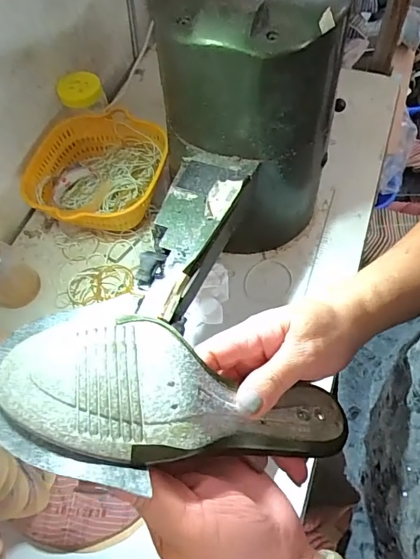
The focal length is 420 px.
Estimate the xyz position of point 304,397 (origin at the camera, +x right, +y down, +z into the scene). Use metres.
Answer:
(0.067, 0.083, 0.299)

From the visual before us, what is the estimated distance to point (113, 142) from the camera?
0.720m

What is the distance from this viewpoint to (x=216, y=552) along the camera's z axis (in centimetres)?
19.6

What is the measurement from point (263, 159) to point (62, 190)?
0.331 meters

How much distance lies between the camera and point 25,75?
633mm

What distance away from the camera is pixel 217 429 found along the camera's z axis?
0.754 ft

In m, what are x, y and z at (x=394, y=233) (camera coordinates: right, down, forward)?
(0.536, -0.133, 1.230)

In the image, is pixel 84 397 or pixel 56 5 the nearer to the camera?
pixel 84 397

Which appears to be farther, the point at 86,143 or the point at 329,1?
the point at 86,143

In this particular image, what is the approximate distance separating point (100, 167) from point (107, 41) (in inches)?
12.75

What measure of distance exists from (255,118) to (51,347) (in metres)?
0.323

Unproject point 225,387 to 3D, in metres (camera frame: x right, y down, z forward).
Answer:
(0.010, 0.066, 0.258)

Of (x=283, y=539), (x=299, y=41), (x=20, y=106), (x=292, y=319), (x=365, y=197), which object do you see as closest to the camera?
(x=283, y=539)

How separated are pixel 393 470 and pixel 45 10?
77.2 centimetres

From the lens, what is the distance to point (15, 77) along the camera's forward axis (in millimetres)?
615

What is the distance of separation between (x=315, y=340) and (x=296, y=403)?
0.181 ft

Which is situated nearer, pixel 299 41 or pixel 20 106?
pixel 299 41

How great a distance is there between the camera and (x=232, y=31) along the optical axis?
0.381 metres

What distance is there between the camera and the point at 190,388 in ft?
0.746

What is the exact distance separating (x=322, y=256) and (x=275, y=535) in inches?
18.87

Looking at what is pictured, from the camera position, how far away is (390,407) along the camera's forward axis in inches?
12.29

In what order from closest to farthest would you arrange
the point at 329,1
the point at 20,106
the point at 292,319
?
the point at 292,319, the point at 329,1, the point at 20,106

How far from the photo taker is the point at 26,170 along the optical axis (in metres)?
0.687
